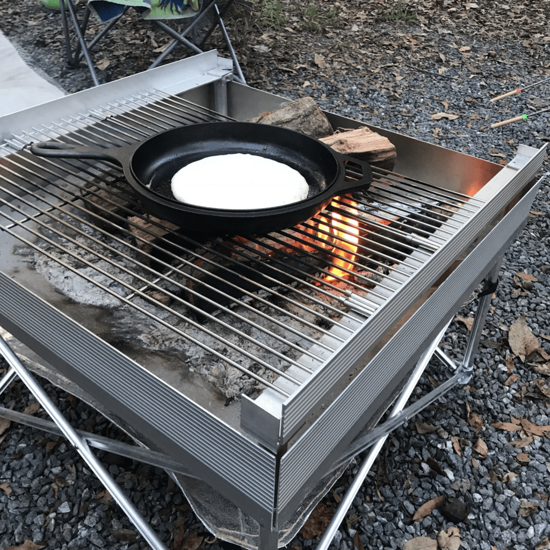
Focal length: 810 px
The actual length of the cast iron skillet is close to 0.48 metres.
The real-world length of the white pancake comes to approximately 0.18 metres.
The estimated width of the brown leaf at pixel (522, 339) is 0.05 metres.
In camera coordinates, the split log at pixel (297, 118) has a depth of 1.31 metres.
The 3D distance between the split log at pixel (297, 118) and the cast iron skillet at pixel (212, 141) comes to 0.17 metres.
